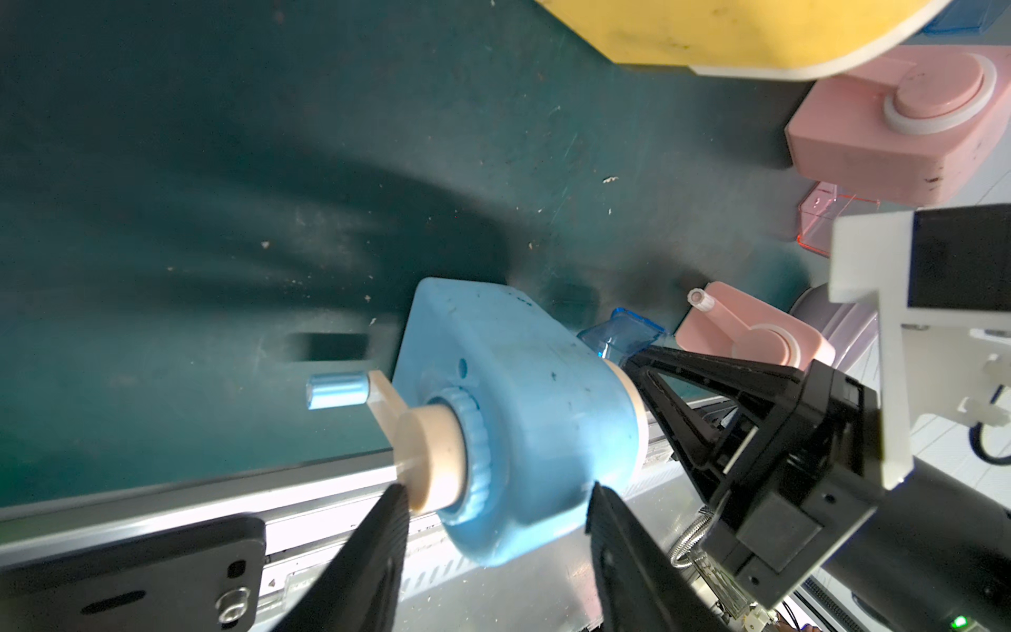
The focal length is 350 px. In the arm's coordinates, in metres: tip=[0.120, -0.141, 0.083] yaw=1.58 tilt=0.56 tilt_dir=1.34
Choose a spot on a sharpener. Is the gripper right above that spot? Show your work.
Sharpener: pixel (524, 404)
Going straight down, the gripper lands at: (501, 509)
Gap right in the image ≈ 0.011 m
Gap up in the image ≈ 0.027 m
Image right, in the arm's axes = (cos(yaw), sin(yaw)) = (cos(1.58), sin(1.58)) = (-0.009, 1.000)
Image up, in the arm's axes = (-sin(yaw), cos(yaw)) = (-1.000, -0.009)
Move = gap right × image right + gap up × image up = 0.011 × (-0.009, 1.000) + 0.027 × (-1.000, -0.009) = (-0.027, 0.011) m
Target = tip + move = (0.120, -0.141) + (-0.027, 0.011) = (0.093, -0.130) m
Distance to move = √((-0.027)² + 0.011²) = 0.029 m
Lined up (within 0.02 m)? 0.029 ≥ 0.02, so no
